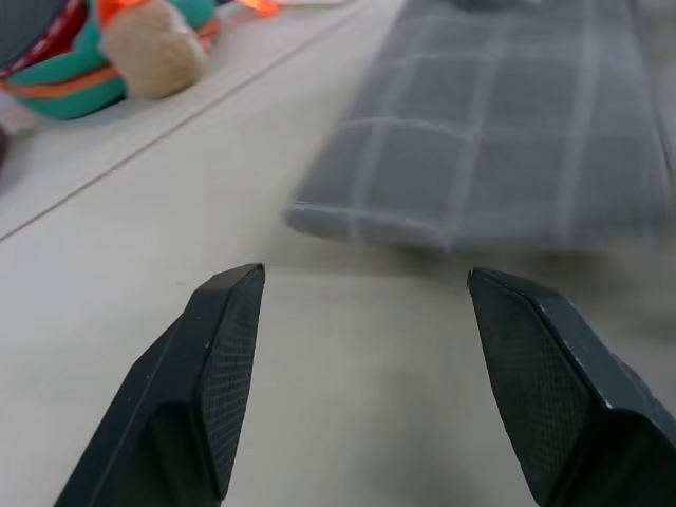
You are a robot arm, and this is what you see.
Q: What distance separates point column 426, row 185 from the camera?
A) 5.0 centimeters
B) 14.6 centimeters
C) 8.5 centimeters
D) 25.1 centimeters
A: B
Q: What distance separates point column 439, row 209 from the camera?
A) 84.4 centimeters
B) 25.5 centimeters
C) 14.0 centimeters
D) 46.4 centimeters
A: C
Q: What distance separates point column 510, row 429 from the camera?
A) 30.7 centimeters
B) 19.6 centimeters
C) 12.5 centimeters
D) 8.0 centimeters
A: D
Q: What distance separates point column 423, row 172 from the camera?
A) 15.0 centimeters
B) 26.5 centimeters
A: A
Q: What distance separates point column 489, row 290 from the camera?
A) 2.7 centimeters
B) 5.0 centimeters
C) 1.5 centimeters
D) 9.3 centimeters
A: D
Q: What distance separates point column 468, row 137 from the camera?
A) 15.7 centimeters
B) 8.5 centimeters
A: A
